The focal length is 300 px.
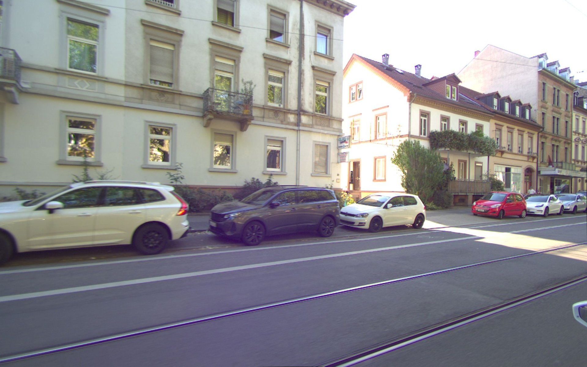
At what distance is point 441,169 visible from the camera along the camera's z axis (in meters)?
21.8

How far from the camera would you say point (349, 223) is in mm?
11704

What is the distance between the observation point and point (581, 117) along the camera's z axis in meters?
42.3

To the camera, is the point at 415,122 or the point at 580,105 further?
the point at 580,105

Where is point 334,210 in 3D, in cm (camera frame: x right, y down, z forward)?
(135, 83, 1053)

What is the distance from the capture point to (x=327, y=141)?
60.2ft

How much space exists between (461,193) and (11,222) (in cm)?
2877

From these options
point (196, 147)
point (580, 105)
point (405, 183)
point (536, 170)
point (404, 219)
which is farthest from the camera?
point (580, 105)

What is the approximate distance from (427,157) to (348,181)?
8501 millimetres

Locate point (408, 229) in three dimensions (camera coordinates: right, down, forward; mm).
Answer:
(4545, 1679, 12123)

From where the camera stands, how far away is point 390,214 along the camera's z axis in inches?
480

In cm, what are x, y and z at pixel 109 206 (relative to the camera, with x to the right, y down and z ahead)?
(-418, 45, 675)

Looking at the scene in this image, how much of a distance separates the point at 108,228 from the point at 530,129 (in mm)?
41325

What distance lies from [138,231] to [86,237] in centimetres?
101

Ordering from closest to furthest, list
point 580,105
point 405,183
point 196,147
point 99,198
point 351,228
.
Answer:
point 99,198
point 351,228
point 196,147
point 405,183
point 580,105

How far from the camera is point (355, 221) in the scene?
11620 mm

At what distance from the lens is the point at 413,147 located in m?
21.0

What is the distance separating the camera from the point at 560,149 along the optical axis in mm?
38444

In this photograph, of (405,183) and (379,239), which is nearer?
(379,239)

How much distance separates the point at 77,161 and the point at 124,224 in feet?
23.1

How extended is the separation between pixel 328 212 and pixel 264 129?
289 inches

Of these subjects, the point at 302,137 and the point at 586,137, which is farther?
the point at 586,137

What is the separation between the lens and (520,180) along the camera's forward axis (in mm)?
32396
